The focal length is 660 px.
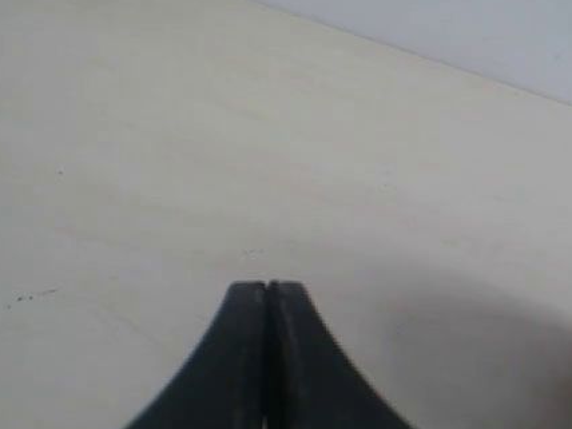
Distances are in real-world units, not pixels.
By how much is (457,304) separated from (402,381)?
76 millimetres

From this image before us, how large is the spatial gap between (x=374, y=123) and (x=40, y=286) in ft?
1.003

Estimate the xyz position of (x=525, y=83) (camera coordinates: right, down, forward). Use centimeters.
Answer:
(24.1, -13.2, 66.2)

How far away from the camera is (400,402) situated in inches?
13.32

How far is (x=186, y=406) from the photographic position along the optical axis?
78mm

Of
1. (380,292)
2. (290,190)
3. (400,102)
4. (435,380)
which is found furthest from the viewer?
(400,102)

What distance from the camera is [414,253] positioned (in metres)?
0.427

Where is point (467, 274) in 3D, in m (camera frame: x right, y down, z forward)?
(0.114, 0.037, 0.427)

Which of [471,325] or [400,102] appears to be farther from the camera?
[400,102]

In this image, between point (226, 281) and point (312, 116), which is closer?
point (226, 281)

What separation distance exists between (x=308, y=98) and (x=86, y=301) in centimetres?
27.6

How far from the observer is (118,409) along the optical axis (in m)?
0.290

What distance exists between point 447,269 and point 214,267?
15.3 centimetres

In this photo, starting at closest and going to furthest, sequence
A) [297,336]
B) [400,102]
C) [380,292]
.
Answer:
[297,336] < [380,292] < [400,102]

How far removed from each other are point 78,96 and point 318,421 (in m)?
0.409

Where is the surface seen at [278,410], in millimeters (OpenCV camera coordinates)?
(-1, 26, 91)

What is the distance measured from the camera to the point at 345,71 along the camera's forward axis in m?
0.588

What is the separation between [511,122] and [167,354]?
41.9cm

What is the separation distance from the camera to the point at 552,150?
0.588 meters

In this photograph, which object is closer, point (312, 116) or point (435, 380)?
point (435, 380)

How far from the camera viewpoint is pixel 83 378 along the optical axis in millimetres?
295

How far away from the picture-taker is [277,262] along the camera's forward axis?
0.383 metres

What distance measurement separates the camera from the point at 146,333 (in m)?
0.322
